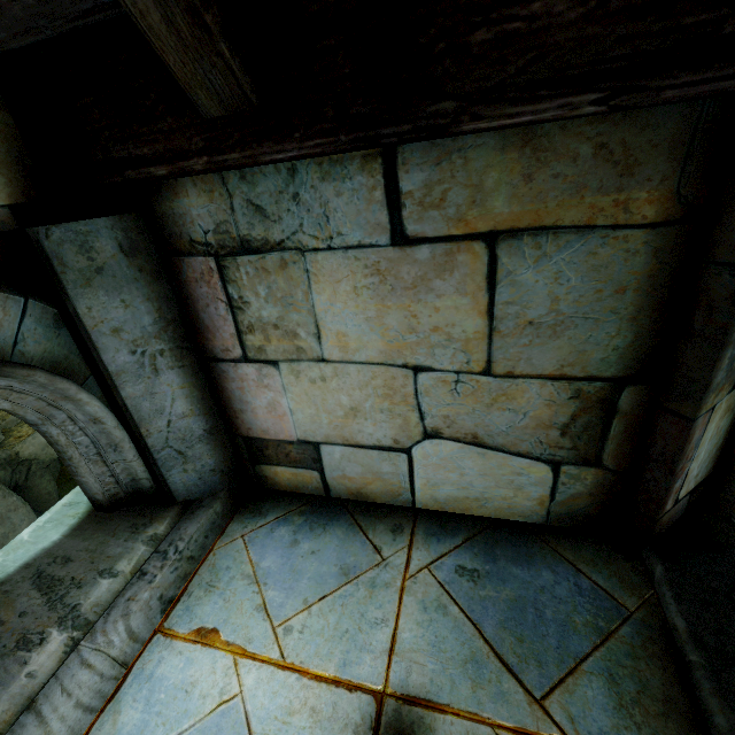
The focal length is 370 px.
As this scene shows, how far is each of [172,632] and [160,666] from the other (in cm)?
11

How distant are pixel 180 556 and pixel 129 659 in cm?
34

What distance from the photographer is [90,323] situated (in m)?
1.28

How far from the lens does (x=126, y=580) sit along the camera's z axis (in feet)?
4.61

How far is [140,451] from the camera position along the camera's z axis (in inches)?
64.3

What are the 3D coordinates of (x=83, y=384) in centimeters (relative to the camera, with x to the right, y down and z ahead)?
(-108, 6, 140)

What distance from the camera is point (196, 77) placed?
0.93m

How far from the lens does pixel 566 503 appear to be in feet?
4.90

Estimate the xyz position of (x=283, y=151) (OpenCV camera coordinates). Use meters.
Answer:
(-0.24, -0.61, 1.04)

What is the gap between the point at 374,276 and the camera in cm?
123

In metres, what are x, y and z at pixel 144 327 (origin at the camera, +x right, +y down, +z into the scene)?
(-0.83, -0.15, 1.37)

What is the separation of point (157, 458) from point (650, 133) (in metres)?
1.97

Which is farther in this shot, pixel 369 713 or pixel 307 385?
pixel 307 385

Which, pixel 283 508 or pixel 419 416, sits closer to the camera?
pixel 419 416

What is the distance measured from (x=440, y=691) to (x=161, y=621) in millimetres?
1057

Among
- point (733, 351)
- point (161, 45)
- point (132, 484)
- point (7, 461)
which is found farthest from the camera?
point (7, 461)

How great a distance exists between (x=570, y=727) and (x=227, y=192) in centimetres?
190

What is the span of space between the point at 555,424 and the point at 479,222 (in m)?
0.77

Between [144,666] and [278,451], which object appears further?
[278,451]

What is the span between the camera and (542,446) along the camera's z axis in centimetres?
139

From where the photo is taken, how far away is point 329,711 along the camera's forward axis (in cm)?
112

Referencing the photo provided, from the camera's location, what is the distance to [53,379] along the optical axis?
4.16 feet

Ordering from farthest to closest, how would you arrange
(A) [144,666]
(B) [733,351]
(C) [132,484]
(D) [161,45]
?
(C) [132,484], (A) [144,666], (B) [733,351], (D) [161,45]
